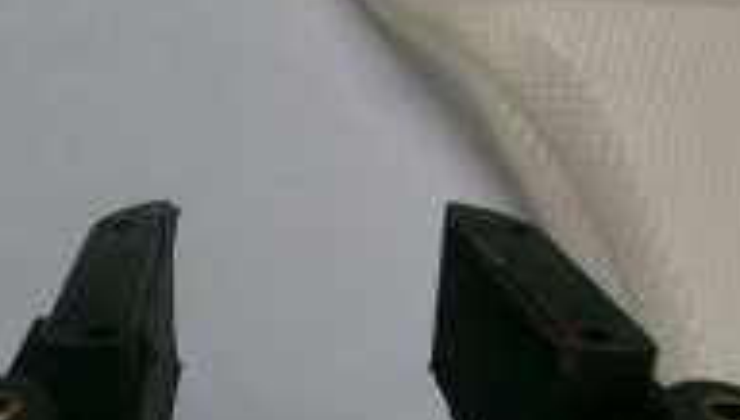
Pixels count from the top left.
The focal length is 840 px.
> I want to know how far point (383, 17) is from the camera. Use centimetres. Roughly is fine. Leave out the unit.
27
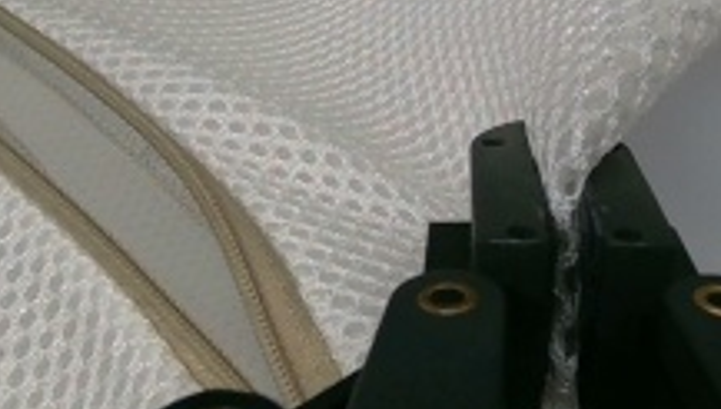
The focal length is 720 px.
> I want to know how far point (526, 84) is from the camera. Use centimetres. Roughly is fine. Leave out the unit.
13
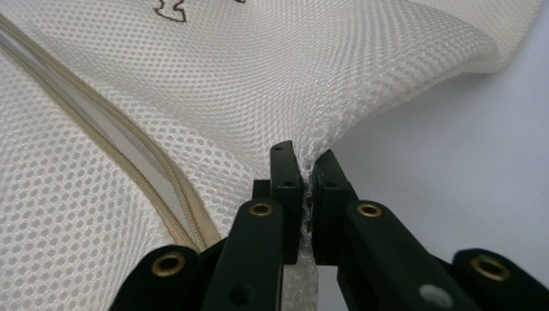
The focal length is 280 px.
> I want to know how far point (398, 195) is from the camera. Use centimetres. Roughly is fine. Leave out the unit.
17
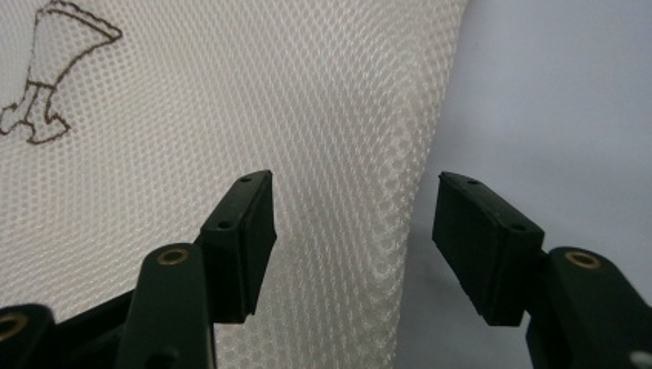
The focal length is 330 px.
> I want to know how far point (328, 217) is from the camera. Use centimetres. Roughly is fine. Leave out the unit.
14
